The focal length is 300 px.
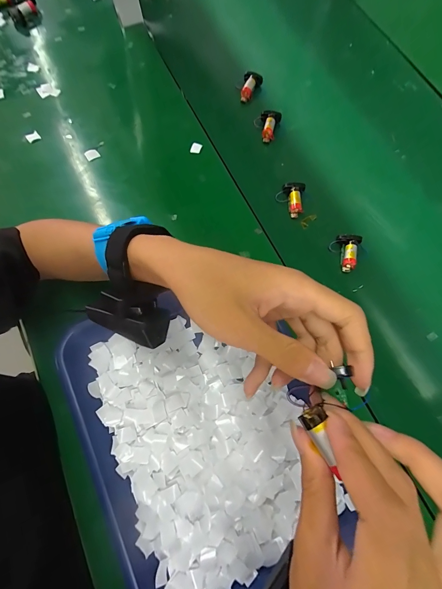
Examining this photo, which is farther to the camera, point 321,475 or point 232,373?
point 232,373

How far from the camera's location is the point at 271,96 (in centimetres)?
51.5

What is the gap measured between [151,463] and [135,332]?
0.166 m

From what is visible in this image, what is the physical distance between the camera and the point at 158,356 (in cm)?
35.8

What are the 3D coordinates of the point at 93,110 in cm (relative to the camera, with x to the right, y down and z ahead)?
(-21.3, -30.6, 49.3)

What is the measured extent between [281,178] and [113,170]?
0.846 ft

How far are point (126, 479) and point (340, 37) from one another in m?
0.790

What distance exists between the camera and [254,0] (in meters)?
0.559

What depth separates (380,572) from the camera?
112 mm

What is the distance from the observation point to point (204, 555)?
29.4 centimetres

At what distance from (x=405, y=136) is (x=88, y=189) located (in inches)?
20.16

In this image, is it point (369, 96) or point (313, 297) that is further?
point (369, 96)

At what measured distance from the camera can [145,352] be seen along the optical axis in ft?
1.181

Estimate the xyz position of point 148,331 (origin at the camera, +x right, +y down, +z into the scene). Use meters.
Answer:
(-0.056, 0.029, 0.231)

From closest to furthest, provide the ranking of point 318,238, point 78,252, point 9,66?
point 78,252, point 318,238, point 9,66

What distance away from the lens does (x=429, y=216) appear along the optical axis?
0.442m

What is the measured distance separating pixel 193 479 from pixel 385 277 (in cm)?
35.1

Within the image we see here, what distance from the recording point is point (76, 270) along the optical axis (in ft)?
1.035

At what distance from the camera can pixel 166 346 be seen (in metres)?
0.361

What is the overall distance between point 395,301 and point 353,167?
22.3cm

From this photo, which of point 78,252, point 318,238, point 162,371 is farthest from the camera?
point 318,238

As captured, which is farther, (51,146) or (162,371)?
(51,146)

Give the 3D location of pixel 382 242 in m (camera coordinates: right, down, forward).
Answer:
(0.230, -0.073, 0.423)
